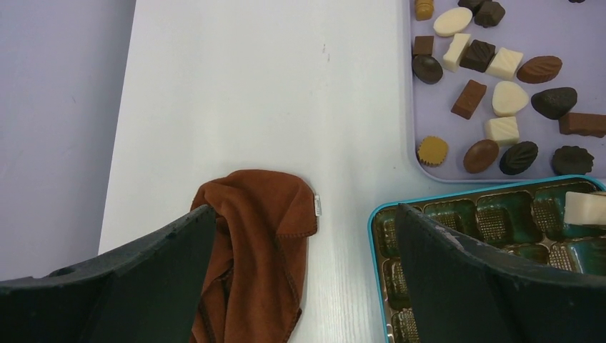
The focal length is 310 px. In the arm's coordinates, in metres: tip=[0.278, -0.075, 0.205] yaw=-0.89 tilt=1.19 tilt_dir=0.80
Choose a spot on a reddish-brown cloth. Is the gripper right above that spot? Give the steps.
Reddish-brown cloth: at (259, 199)
Where the gripper would land: (358, 239)
Offset right in the picture ≈ -0.110 m
Offset up in the picture ≈ 0.050 m
Picture right, in the arm's axes = (cos(yaw), sin(yaw)) = (cos(-0.89), sin(-0.89)) = (0.629, -0.777)
Picture up, in the arm's axes = (-sin(yaw), cos(yaw)) = (0.777, 0.629)
Move = offset right × picture right + offset up × picture up = -0.110 × (0.629, -0.777) + 0.050 × (0.777, 0.629) = (-0.030, 0.117) m
Target = tip + move = (0.278, -0.075) + (-0.030, 0.117) = (0.248, 0.042) m
Length of the move = √((-0.030)² + 0.117²) = 0.121 m
Lined up (within 0.02 m)? 0.121 ≥ 0.02, so no
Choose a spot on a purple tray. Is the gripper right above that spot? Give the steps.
Purple tray: at (556, 28)
Where the gripper would land: (358, 239)
Offset right in the picture ≈ 0.219 m
Offset up in the picture ≈ 0.206 m
Picture right, in the arm's axes = (cos(yaw), sin(yaw)) = (cos(-0.89), sin(-0.89)) = (0.629, -0.777)
Picture up, in the arm's axes = (-sin(yaw), cos(yaw)) = (0.777, 0.629)
Move = offset right × picture right + offset up × picture up = 0.219 × (0.629, -0.777) + 0.206 × (0.777, 0.629) = (0.298, -0.041) m
Target = tip + move = (0.278, -0.075) + (0.298, -0.041) = (0.576, -0.116) m
Length of the move = √(0.298² + (-0.041)²) = 0.301 m
Lined up (within 0.02 m)? 0.301 ≥ 0.02, so no
